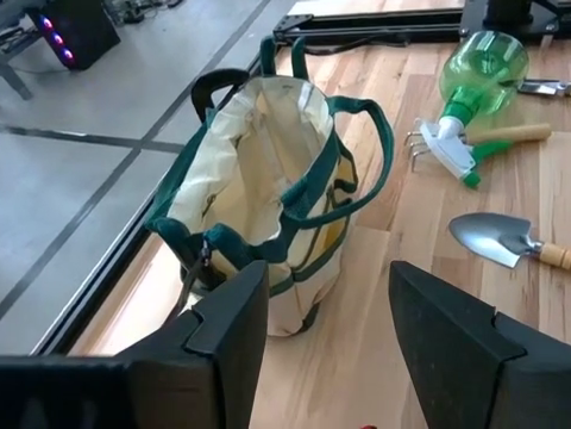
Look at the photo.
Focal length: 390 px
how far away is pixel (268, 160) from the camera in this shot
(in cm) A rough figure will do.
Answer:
41 centimeters
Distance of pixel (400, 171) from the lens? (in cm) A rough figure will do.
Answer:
44 centimeters
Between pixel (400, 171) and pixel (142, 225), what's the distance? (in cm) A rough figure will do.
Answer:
31 centimeters
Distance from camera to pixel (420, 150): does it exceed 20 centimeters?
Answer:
yes
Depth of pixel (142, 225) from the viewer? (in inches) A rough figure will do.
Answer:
18 inches
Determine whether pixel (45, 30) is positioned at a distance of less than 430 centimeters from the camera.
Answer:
yes
